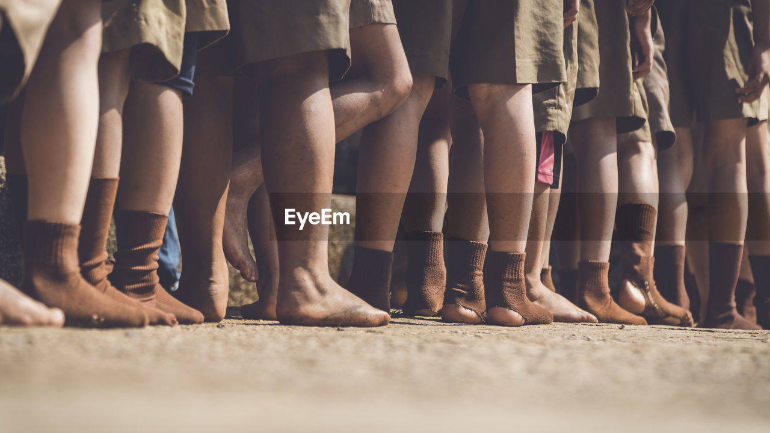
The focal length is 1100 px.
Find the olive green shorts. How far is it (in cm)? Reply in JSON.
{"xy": [656, 96], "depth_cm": 279.6}
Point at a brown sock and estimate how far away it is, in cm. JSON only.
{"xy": [99, 247], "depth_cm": 163.6}
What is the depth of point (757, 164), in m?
2.968
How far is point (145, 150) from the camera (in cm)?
169.0
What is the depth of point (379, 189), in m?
1.951
